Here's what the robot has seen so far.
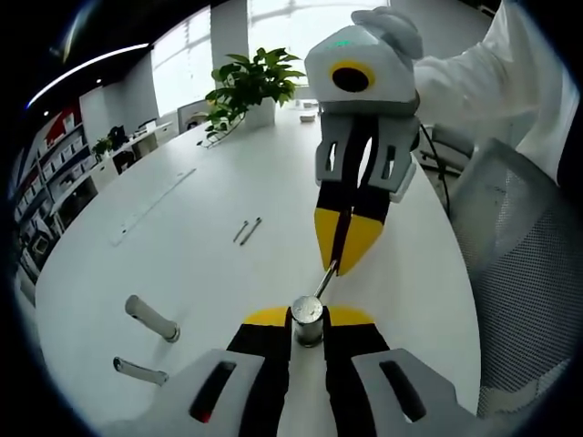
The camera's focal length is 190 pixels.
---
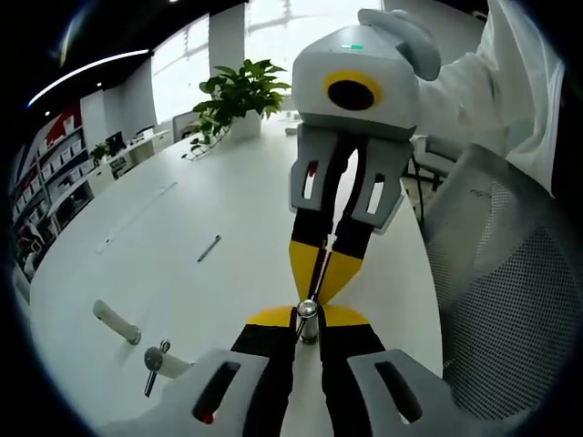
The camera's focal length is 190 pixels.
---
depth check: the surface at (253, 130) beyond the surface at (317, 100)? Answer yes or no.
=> yes
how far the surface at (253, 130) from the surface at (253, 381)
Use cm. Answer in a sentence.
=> The surface at (253, 130) and the surface at (253, 381) sit about 84.5 centimetres from each other.
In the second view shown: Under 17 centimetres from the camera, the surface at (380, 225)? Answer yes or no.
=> yes
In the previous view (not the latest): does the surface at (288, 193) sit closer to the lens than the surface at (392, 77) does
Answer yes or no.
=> no
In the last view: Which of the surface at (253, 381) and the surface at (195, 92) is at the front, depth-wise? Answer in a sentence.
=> Looking at the surface at (253, 381) and the surface at (195, 92), what sits nearer the lens is the surface at (253, 381).
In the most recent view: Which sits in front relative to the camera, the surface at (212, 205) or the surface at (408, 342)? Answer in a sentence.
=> The nearer to the camera, of the surface at (212, 205) and the surface at (408, 342), is the surface at (408, 342).
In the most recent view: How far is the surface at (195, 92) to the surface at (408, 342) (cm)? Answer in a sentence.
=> The surface at (195, 92) and the surface at (408, 342) sit about 365.0 centimetres from each other.
